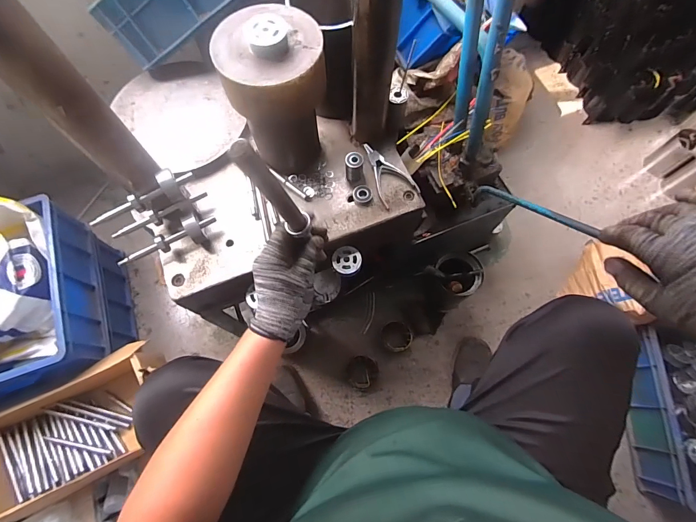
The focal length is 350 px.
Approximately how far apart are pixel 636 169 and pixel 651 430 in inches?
33.02

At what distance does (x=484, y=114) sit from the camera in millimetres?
619

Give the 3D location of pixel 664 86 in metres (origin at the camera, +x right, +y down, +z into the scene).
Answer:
(0.999, -0.552, 1.111)

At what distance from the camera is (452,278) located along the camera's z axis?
2.827ft

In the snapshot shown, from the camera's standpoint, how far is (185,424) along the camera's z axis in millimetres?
390

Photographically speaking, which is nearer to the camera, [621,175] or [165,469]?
[165,469]

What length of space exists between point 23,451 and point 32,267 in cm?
39.7

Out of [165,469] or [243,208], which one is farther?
[243,208]

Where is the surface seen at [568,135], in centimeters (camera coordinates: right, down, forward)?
(76.2, -43.5, 121.6)

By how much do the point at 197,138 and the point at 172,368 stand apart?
0.41 m

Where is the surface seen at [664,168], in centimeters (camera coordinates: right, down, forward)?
(101.5, -29.5, 112.7)

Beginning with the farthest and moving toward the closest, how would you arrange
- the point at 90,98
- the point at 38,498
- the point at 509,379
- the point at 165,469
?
1. the point at 38,498
2. the point at 509,379
3. the point at 90,98
4. the point at 165,469

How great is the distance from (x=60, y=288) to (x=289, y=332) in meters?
0.63

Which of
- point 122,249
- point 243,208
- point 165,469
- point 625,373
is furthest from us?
point 122,249

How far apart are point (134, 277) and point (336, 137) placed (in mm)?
760

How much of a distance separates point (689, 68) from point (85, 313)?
6.188ft

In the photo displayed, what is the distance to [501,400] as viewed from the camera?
0.56 metres

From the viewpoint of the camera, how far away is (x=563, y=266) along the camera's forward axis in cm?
98.6

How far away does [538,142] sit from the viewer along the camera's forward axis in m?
1.19

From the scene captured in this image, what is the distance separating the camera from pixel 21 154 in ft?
3.46

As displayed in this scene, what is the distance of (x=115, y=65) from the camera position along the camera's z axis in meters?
0.93

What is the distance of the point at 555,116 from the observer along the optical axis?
48.83 inches

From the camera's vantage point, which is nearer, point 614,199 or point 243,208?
point 243,208
